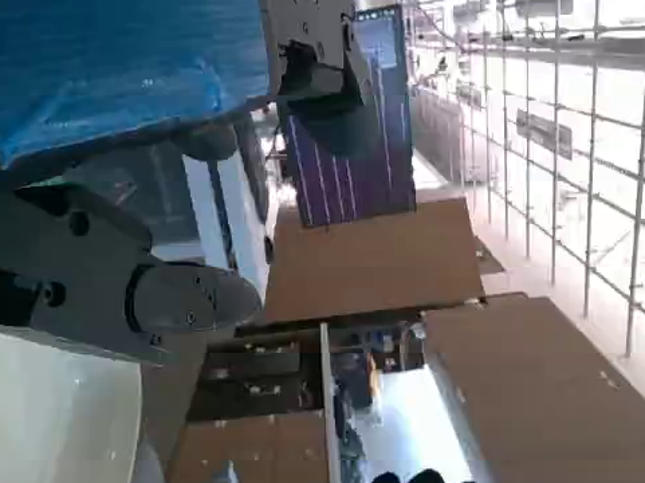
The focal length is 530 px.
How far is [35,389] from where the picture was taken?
0.401m

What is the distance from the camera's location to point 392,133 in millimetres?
1673

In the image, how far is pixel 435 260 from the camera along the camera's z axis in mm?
3926

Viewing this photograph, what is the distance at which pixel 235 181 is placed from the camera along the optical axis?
163.9cm

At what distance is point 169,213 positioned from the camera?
183.2cm

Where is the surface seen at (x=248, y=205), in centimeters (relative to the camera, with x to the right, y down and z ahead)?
(-24.5, -11.7, 171.8)

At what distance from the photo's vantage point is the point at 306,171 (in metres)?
1.734

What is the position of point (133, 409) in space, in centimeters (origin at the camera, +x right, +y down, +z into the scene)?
(-17.1, 15.2, 46.5)

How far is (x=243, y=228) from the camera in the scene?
1693 millimetres

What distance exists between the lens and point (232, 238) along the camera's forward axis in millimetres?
1708

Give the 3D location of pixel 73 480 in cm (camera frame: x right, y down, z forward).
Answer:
(-20.2, 19.4, 41.3)

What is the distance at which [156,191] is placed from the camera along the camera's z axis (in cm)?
178.0
